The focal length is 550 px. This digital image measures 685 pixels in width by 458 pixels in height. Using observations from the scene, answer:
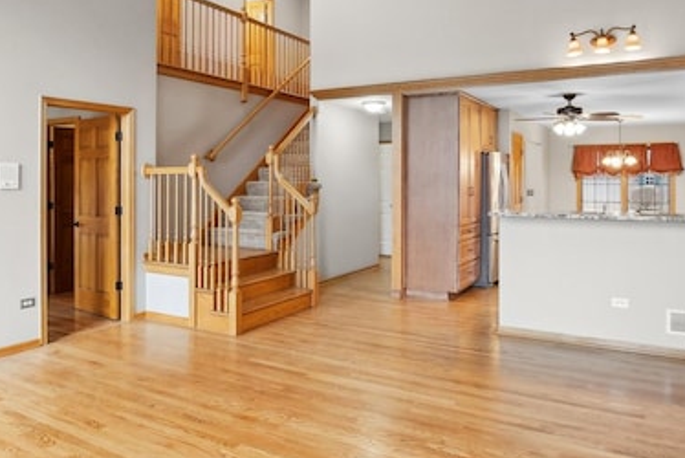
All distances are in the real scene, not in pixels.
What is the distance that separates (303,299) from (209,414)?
2705mm

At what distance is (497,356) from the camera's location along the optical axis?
4.56 metres

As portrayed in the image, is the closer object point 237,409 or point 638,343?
point 237,409

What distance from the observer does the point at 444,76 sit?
20.2 ft

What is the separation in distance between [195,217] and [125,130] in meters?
1.17

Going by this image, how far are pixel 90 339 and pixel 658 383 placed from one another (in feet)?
14.9

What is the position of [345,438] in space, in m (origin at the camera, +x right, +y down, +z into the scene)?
(0.01, 1.12, 3.09)

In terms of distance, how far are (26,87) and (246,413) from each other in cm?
326

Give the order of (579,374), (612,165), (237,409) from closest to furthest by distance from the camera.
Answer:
(237,409) < (579,374) < (612,165)

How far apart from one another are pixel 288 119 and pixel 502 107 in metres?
3.34

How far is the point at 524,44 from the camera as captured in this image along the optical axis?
5.70 m

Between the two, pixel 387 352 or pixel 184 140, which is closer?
pixel 387 352

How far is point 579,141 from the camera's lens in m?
10.9

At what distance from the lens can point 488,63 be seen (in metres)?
5.90

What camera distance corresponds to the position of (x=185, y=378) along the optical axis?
4023 mm

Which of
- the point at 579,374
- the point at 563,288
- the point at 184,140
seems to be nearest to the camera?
the point at 579,374

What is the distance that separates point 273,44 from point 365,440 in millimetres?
7434

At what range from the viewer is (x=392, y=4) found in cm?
638

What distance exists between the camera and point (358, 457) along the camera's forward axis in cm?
289

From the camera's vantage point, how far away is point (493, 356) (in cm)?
456

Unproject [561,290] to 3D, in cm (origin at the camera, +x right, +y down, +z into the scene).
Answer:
(193, 53, 493)

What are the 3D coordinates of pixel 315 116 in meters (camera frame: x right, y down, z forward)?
(-0.35, -1.49, 7.12)

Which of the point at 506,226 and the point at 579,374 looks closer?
the point at 579,374
